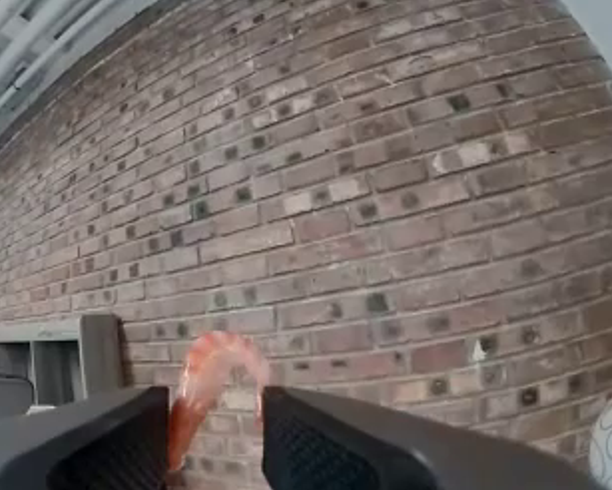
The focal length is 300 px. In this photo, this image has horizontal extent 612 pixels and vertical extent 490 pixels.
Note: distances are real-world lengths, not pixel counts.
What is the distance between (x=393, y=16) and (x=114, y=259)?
1.007 metres

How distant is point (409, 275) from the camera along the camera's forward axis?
1.934ft

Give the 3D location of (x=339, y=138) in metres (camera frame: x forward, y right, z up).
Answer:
(0.659, 0.080, 0.231)

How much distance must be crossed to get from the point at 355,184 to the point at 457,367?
0.402m

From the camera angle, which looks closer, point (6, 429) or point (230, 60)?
point (6, 429)

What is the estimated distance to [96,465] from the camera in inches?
2.19

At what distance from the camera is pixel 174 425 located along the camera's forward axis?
0.101 metres

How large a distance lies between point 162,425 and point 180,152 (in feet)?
2.604

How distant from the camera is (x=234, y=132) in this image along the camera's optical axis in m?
0.724

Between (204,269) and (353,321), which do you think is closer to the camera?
(353,321)

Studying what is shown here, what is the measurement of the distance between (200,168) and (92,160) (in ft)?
1.599

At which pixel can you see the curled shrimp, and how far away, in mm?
[202, 381], 111 mm

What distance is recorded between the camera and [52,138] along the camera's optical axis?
953 millimetres

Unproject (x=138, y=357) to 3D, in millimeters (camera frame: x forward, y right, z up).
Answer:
(694, -434, -312)

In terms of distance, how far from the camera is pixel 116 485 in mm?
64

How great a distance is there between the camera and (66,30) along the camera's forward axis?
82.6 cm

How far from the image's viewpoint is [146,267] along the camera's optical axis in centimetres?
72.8

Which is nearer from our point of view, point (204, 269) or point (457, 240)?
point (457, 240)
